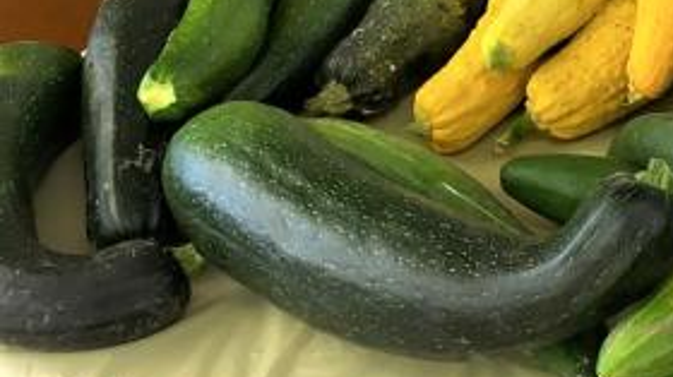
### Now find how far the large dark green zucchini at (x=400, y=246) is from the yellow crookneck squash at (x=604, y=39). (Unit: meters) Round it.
0.3

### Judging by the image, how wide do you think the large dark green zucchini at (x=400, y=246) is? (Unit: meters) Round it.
0.1

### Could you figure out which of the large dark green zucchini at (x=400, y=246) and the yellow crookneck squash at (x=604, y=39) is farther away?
yellow crookneck squash

